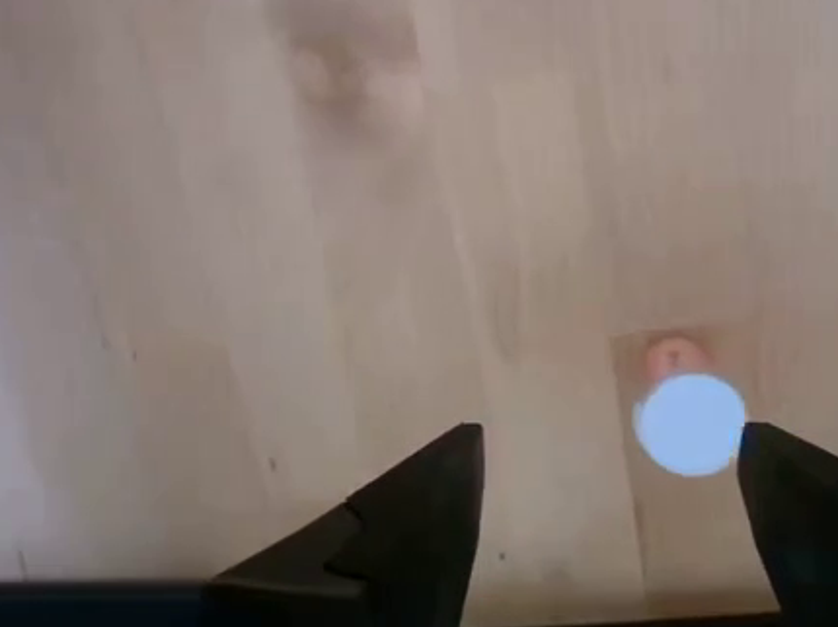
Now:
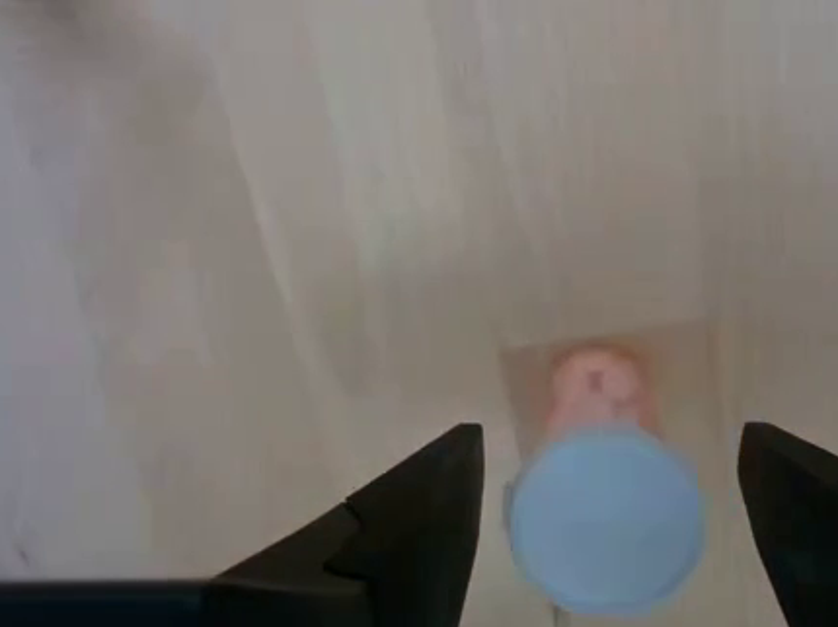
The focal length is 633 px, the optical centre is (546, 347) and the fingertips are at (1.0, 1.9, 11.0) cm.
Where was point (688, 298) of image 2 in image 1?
[739, 299]
